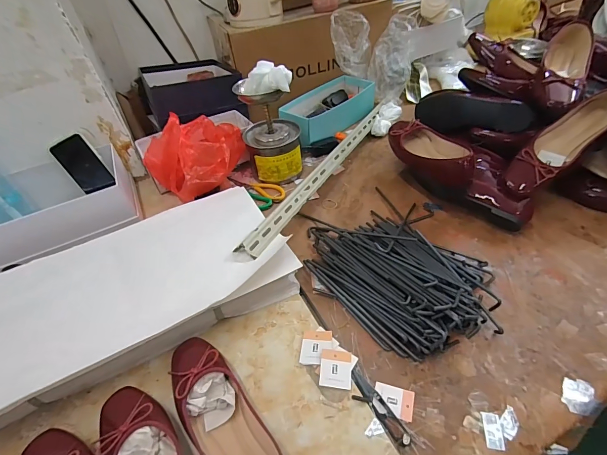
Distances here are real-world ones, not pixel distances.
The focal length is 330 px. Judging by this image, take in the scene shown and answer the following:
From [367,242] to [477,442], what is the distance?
1.079ft

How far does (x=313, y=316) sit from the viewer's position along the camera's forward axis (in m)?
0.54

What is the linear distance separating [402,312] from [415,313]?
0.069 ft

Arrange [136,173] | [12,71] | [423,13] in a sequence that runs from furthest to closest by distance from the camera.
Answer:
[423,13] → [136,173] → [12,71]

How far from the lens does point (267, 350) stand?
0.51 meters

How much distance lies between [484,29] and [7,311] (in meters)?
1.66

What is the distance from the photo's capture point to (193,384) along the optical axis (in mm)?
431

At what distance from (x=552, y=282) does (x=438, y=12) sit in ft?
2.80

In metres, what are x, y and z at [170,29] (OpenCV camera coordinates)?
(-0.400, -0.595, 0.993)

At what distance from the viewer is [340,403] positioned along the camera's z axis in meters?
0.44

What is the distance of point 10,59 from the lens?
24.58 inches

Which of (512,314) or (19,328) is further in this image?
(512,314)

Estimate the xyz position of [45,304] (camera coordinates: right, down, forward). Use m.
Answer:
(-0.392, 0.117, 0.503)

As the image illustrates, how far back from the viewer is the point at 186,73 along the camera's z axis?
1.06 meters

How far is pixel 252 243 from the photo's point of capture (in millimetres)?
555

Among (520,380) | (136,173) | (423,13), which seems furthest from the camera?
(423,13)

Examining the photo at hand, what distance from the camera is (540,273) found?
1.943 ft

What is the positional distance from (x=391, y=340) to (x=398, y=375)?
0.160ft

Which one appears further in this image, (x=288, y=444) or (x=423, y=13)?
(x=423, y=13)

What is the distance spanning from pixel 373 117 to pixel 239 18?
446 millimetres

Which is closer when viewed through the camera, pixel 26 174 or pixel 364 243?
pixel 364 243

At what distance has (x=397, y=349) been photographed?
0.49m

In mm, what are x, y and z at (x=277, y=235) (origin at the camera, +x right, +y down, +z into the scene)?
(-47, 14, 591)
